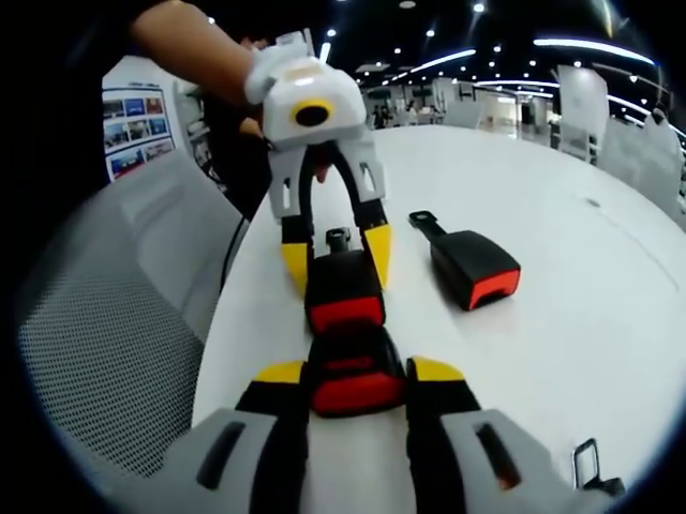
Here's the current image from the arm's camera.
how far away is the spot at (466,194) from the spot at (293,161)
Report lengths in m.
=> 0.264 meters
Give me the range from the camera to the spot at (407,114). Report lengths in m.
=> 4.377 meters
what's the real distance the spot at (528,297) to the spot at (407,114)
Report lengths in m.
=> 5.645 meters
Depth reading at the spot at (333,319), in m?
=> 0.133 meters
